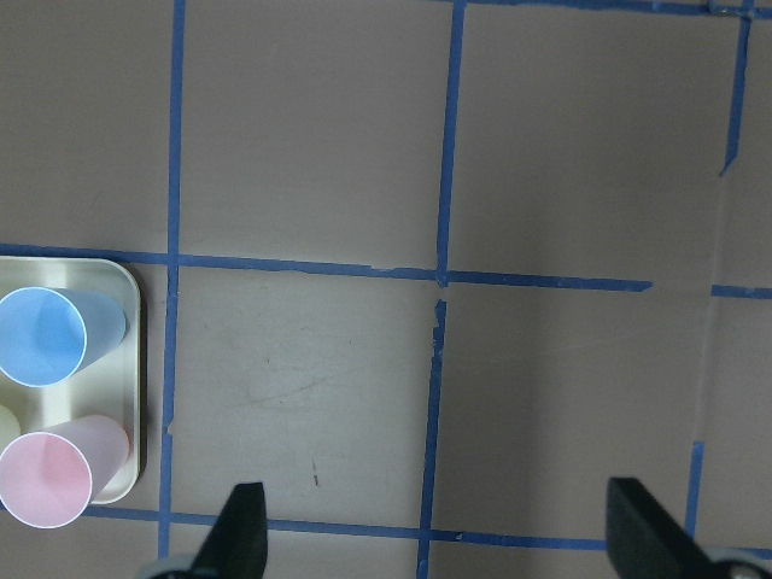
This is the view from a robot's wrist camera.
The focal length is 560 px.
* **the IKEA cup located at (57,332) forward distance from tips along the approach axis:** 32.1 centimeters.
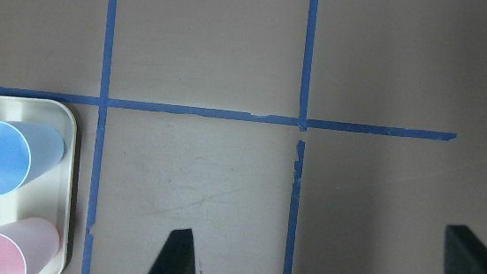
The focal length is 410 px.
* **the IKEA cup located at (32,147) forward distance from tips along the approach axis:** 24.8 centimeters.
